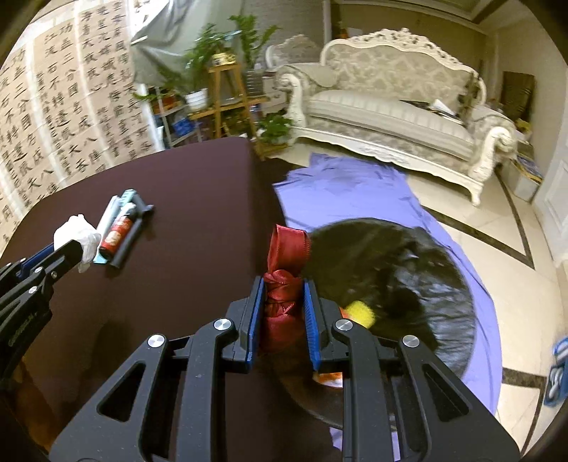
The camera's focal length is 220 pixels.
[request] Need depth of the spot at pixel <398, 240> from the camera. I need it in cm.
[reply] 29 centimetres
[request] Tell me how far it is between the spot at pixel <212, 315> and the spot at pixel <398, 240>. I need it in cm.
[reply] 27 centimetres
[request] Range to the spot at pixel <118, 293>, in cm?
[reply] 15 centimetres
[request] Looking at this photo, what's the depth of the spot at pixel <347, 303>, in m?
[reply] 0.35 metres
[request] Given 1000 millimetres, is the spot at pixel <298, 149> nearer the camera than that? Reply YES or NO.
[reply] NO
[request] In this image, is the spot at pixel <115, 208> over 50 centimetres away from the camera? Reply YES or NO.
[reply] NO
